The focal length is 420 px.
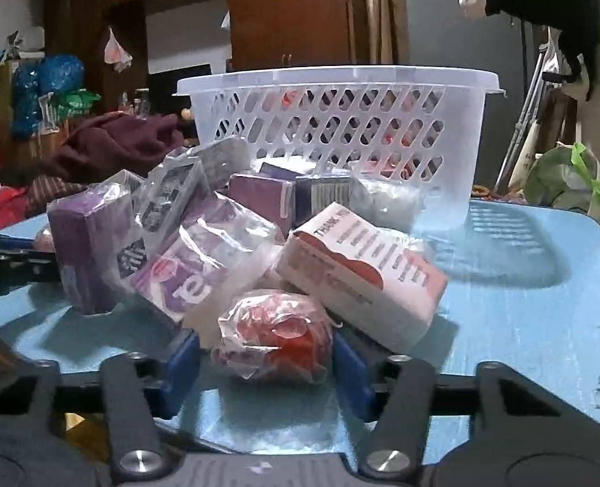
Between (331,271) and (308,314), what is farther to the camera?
(331,271)

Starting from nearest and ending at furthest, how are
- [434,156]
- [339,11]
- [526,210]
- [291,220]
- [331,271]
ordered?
[331,271] < [291,220] < [434,156] < [526,210] < [339,11]

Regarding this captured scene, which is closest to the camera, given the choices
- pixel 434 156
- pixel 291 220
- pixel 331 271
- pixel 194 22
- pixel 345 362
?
pixel 345 362

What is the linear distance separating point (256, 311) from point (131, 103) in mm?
3515

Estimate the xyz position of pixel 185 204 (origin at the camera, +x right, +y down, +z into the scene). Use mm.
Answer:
(-58, -20, 209)

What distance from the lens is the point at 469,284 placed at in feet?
0.795

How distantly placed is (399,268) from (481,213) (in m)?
0.251

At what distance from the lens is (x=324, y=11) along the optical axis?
2.241 m

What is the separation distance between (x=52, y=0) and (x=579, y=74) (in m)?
3.915

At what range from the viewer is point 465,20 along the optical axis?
7.438 ft

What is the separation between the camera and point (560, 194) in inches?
35.12

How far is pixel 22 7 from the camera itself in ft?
9.638

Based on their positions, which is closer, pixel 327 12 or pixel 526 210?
pixel 526 210

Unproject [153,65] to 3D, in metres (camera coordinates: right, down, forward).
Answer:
(-1.236, -1.533, 3.233)

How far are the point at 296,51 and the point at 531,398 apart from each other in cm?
259.9

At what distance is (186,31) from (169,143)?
2.330 meters

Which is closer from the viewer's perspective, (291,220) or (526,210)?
(291,220)

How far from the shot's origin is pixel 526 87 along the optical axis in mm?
2312

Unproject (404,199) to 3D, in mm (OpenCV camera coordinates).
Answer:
(75, -31, 297)

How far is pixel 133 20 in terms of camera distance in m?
3.007

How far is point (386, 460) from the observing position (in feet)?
0.198

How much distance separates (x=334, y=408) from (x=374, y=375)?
44 mm

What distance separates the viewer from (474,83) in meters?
0.271
